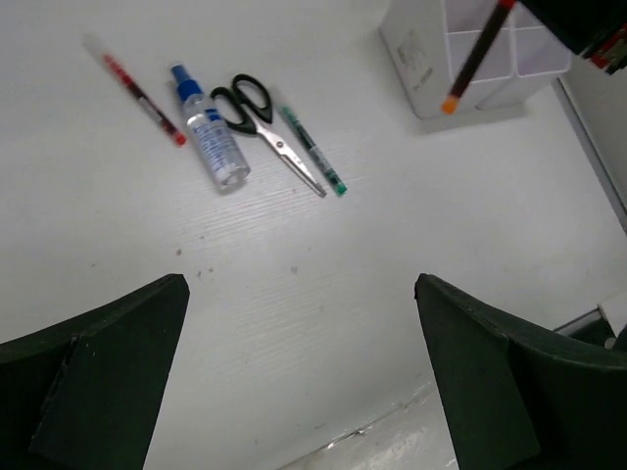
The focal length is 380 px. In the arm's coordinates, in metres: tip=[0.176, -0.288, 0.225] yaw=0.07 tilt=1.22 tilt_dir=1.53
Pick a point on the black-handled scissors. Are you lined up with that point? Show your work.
Black-handled scissors: at (251, 124)
Going straight down, the gripper lands at: (240, 329)
Error right in the image ≈ -0.002 m
Error up in the image ≈ 0.204 m
Image right, in the arm's axes = (cos(yaw), sin(yaw)) = (cos(0.07), sin(0.07)) = (0.998, 0.070)
Image up, in the arm's axes = (-sin(yaw), cos(yaw)) = (-0.070, 0.998)
Move = error right × image right + error up × image up = -0.002 × (0.998, 0.070) + 0.204 × (-0.070, 0.998) = (-0.016, 0.203) m
New position = tip + move = (0.176, -0.288) + (-0.016, 0.203) = (0.160, -0.085) m
Length of the move = √((-0.016)² + 0.203²) = 0.204 m
Lined up (within 0.02 m)? 0.204 ≥ 0.02, so no
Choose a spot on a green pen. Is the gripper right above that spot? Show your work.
Green pen: at (286, 112)
Going straight down, the gripper lands at: (240, 329)
Error right in the image ≈ 0.035 m
Error up in the image ≈ 0.227 m
Image right, in the arm's axes = (cos(yaw), sin(yaw)) = (cos(0.07), sin(0.07)) = (0.998, 0.070)
Image up, in the arm's axes = (-sin(yaw), cos(yaw)) = (-0.070, 0.998)
Move = error right × image right + error up × image up = 0.035 × (0.998, 0.070) + 0.227 × (-0.070, 0.998) = (0.019, 0.229) m
New position = tip + move = (0.176, -0.288) + (0.019, 0.229) = (0.195, -0.059) m
Length of the move = √(0.019² + 0.229²) = 0.230 m
Lined up (within 0.02 m)? 0.230 ≥ 0.02, so no
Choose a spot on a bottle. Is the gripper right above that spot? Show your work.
Bottle: at (210, 132)
Going straight down, the gripper lands at: (240, 329)
Error right in the image ≈ -0.042 m
Error up in the image ≈ 0.175 m
Image right, in the arm's axes = (cos(yaw), sin(yaw)) = (cos(0.07), sin(0.07)) = (0.998, 0.070)
Image up, in the arm's axes = (-sin(yaw), cos(yaw)) = (-0.070, 0.998)
Move = error right × image right + error up × image up = -0.042 × (0.998, 0.070) + 0.175 × (-0.070, 0.998) = (-0.054, 0.172) m
New position = tip + move = (0.176, -0.288) + (-0.054, 0.172) = (0.122, -0.116) m
Length of the move = √((-0.054)² + 0.172²) = 0.180 m
Lined up (within 0.02 m)? 0.180 ≥ 0.02, so no
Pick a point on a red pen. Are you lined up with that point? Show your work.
Red pen: at (92, 43)
Going straight down, the gripper lands at: (240, 329)
Error right in the image ≈ -0.160 m
Error up in the image ≈ 0.271 m
Image right, in the arm's axes = (cos(yaw), sin(yaw)) = (cos(0.07), sin(0.07)) = (0.998, 0.070)
Image up, in the arm's axes = (-sin(yaw), cos(yaw)) = (-0.070, 0.998)
Move = error right × image right + error up × image up = -0.160 × (0.998, 0.070) + 0.271 × (-0.070, 0.998) = (-0.179, 0.259) m
New position = tip + move = (0.176, -0.288) + (-0.179, 0.259) = (-0.003, -0.029) m
Length of the move = √((-0.179)² + 0.259²) = 0.315 m
Lined up (within 0.02 m)? 0.315 ≥ 0.02, so no
